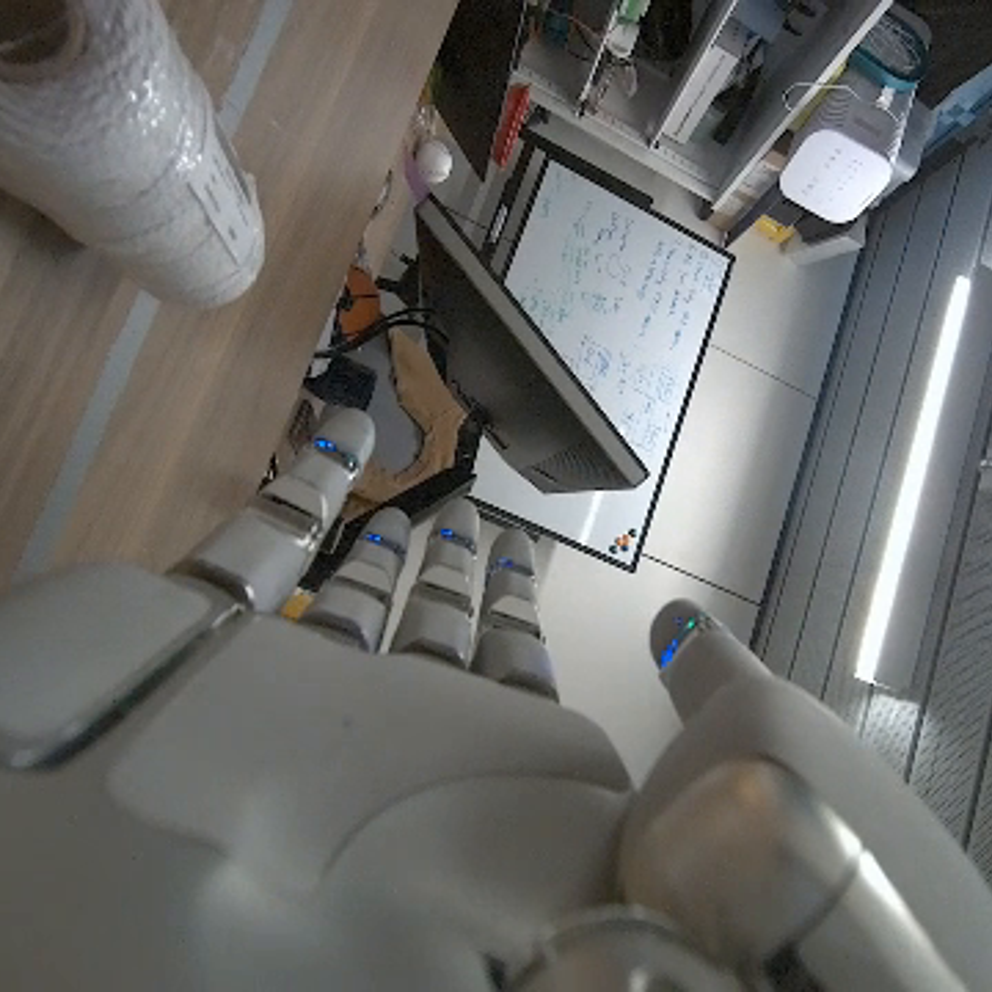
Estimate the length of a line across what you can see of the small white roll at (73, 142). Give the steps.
Actual size ≈ 4.8 cm
Opposite edges: (1, 184), (194, 73)
Size in the image = √((194 − 1)² + (184 − 73)²) = 223 px
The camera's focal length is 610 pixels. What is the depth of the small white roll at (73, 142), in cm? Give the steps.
Distance from the camera = focal length × actual size ÷ size in the image = 610 × 4.8 ÷ 223 = 13.1 cm
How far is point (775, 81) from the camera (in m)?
1.993
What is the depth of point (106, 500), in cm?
27.4
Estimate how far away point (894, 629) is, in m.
1.731
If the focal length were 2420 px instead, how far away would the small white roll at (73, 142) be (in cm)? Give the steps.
Distance from the camera = focal length × actual size ÷ size in the image = 2420 × 4.8 ÷ 223 = 52.1 cm
